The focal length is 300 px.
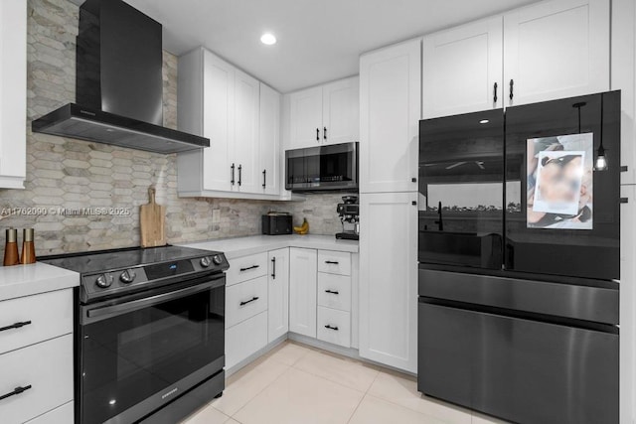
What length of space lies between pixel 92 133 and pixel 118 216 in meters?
0.59

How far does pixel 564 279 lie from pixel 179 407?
231cm

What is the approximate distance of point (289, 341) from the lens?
2857 mm

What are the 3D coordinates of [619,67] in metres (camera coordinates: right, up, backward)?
(1.62, 0.78, -1.59)

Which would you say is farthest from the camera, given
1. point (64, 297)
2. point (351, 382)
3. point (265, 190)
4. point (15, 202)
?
point (265, 190)

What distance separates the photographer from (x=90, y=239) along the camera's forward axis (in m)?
1.95

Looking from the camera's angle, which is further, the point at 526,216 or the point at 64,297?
the point at 526,216

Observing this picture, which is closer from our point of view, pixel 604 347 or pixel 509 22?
pixel 604 347

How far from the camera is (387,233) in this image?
2.25m

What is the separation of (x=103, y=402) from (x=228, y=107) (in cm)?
217

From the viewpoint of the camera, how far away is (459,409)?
189 centimetres

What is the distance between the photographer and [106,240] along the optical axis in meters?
2.03

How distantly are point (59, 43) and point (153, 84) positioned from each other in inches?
21.1

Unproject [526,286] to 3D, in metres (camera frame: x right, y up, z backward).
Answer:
(1.20, -0.43, -1.70)

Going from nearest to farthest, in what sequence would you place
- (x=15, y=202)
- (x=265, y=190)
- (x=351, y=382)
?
(x=15, y=202), (x=351, y=382), (x=265, y=190)

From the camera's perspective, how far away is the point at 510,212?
1.72 metres

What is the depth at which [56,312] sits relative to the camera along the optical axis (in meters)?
1.29

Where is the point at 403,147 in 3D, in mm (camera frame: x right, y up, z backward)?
(638, 479, -2193)

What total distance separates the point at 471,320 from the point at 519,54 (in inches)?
66.0

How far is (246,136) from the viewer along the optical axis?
9.16 ft

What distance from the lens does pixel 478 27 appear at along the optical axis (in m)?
1.95

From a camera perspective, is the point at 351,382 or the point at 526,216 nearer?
the point at 526,216

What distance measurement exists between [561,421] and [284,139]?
304 cm
